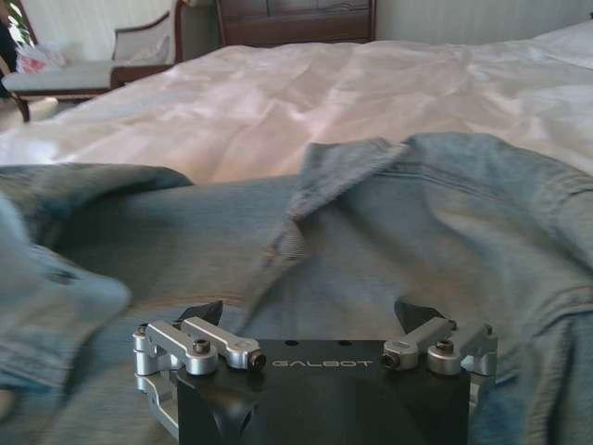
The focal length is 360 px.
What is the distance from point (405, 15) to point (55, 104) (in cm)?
347.7

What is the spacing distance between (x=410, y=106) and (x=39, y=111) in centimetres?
408.4

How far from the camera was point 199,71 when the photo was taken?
3.244 feet

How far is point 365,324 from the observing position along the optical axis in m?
0.214

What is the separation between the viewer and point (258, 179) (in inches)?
12.18

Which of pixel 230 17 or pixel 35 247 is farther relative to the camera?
pixel 230 17

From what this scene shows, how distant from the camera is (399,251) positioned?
0.238 metres

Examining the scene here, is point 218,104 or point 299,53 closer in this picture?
point 218,104

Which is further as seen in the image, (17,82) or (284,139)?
(17,82)

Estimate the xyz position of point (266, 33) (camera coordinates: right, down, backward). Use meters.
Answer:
(-0.193, -1.431, -2.705)

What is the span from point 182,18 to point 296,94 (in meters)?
2.343

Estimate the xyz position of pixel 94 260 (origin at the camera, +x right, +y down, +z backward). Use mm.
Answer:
(-158, 28, -287)

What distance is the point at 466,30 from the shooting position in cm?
285.7

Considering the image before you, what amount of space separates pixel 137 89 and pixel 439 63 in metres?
0.744

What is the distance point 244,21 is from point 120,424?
300.4cm

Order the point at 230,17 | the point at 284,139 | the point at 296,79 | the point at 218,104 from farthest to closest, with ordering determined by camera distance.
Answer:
the point at 230,17, the point at 296,79, the point at 218,104, the point at 284,139

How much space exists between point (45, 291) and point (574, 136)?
54.4cm

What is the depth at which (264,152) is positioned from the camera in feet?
1.489

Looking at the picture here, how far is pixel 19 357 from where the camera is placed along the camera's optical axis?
20.6 cm

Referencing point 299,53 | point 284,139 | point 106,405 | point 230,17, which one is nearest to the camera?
point 106,405

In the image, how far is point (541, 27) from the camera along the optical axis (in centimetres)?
274.2

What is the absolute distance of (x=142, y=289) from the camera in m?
0.256

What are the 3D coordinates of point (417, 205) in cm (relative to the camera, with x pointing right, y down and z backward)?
(8.2, -1.3, -23.8)
